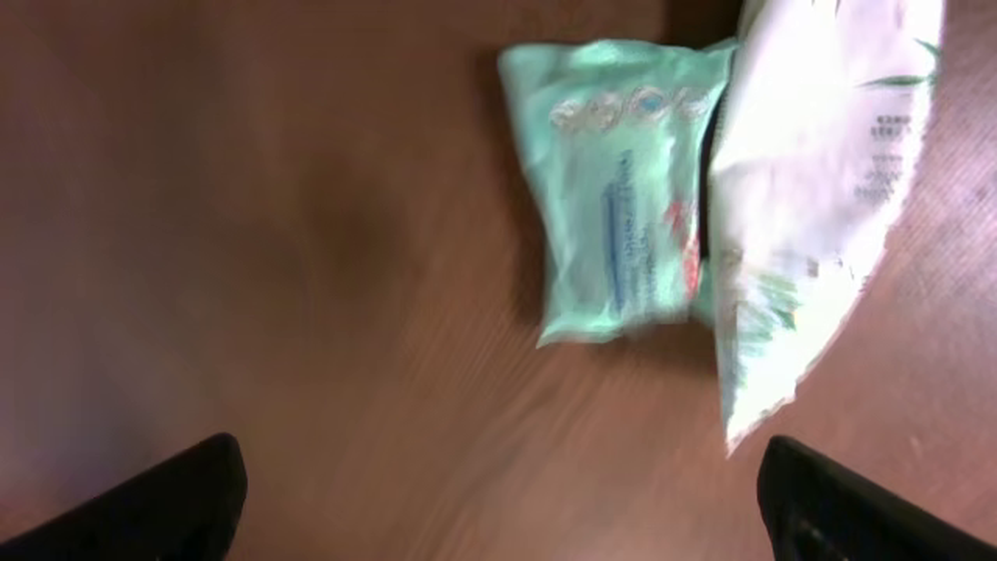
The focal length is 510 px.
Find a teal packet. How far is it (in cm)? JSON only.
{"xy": [614, 100], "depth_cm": 17.7}
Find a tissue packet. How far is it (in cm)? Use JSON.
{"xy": [835, 64], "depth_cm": 15.9}
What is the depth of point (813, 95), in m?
0.16
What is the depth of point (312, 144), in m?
0.25
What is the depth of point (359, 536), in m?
0.31
